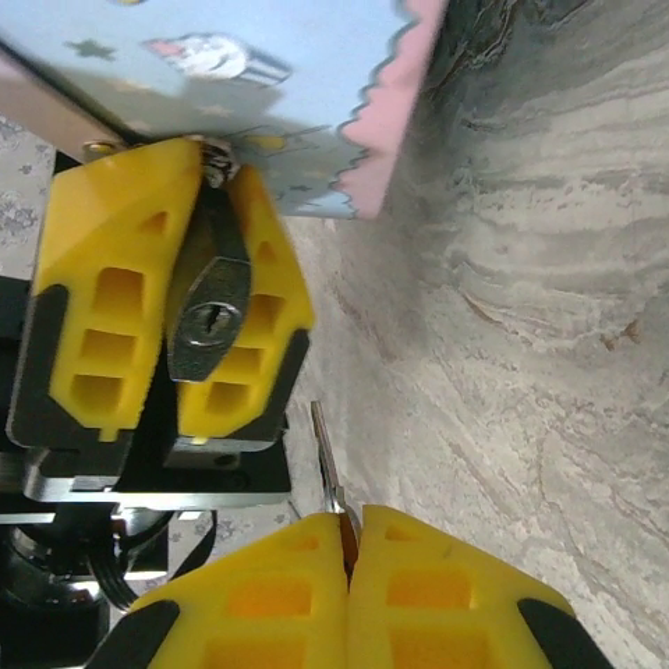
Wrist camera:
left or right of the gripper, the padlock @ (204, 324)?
Confirmed: left.
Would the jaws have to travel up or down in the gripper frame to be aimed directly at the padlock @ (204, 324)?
The gripper should go up.
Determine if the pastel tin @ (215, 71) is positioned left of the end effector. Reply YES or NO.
YES
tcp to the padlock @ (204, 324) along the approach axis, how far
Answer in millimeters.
Approx. 29 mm.
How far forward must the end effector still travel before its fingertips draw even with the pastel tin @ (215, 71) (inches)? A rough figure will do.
1 in more.
